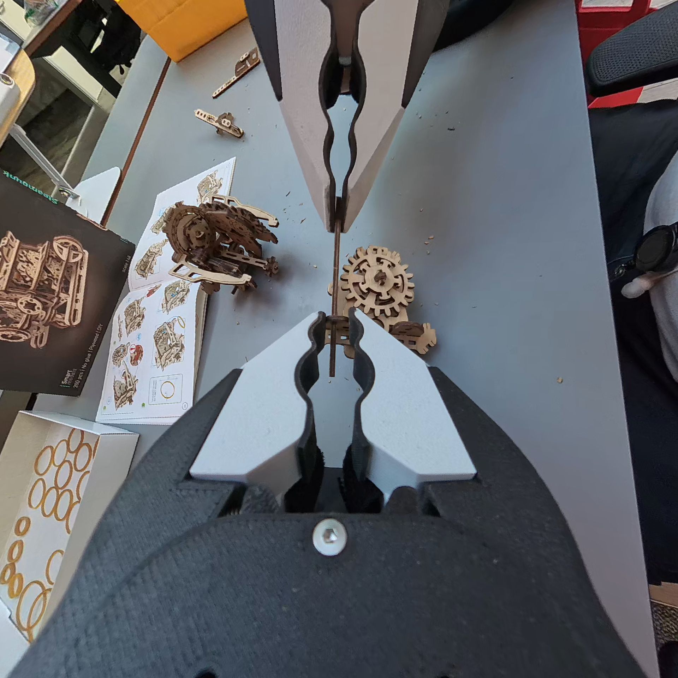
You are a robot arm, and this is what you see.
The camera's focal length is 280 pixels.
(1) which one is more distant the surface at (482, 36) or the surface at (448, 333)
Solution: the surface at (482, 36)
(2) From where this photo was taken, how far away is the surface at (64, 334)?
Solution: roughly 0.312 meters
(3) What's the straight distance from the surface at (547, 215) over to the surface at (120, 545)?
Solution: roughly 0.234 meters
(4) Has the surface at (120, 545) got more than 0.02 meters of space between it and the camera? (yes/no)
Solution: yes
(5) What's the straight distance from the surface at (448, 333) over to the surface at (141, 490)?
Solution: roughly 0.163 meters
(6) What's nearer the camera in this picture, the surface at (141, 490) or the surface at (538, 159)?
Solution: the surface at (141, 490)
